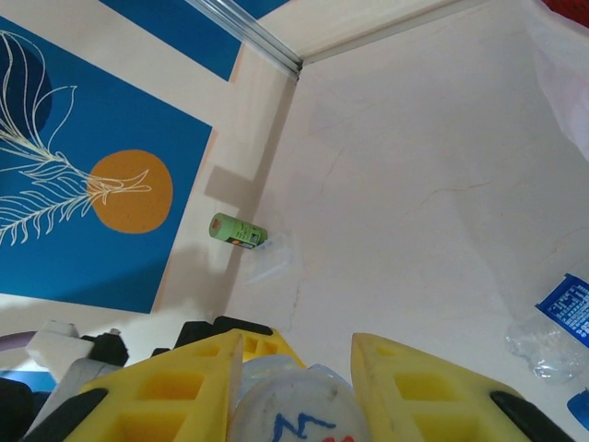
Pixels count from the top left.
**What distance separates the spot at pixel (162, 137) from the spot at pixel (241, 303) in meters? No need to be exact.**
0.37 m

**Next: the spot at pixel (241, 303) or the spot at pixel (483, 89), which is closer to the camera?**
The spot at pixel (483, 89)

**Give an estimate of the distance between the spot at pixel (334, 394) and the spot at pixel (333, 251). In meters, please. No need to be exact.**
0.52 m

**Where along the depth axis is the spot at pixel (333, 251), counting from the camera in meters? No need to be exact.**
0.59 m

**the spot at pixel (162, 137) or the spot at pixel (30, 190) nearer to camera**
The spot at pixel (30, 190)

